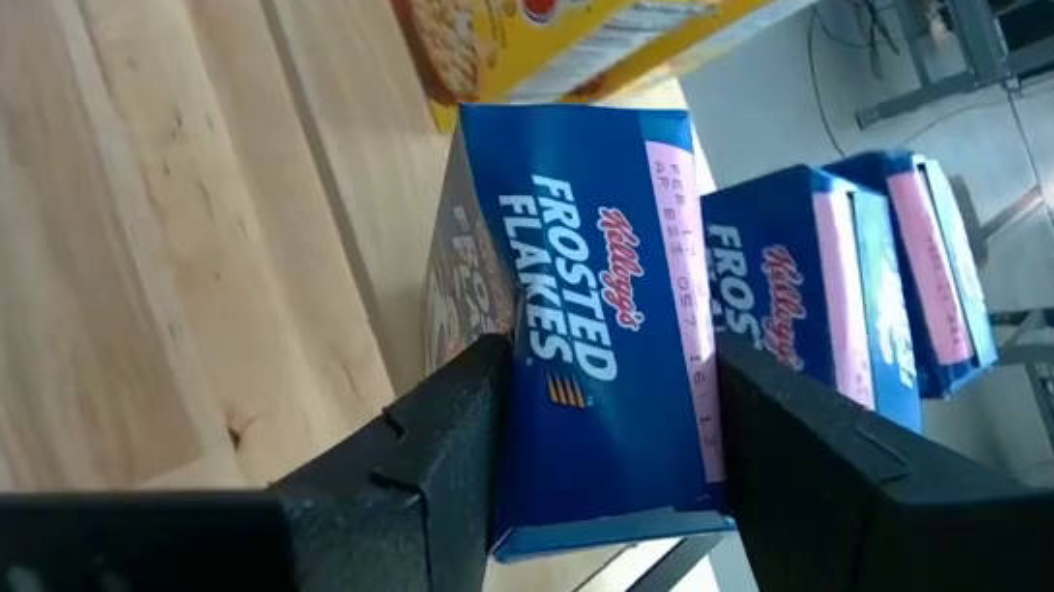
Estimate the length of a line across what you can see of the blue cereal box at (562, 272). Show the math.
True size ≈ 6.8 cm
Endpoints: (546, 106), (590, 543)
Apparent size = √((590 − 546)² + (543 − 106)²) = 439 px
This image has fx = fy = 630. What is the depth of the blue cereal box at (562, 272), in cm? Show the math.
Distance from the camera = focal length × true size ÷ apparent size = 630 × 6.8 ÷ 439 = 9.8 cm
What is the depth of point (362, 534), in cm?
4.8
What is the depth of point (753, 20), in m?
0.21
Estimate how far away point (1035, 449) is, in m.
2.89
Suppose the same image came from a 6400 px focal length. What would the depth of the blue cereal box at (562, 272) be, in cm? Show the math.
Distance from the camera = focal length × true size ÷ apparent size = 6400 × 6.8 ÷ 439 = 99.1 cm
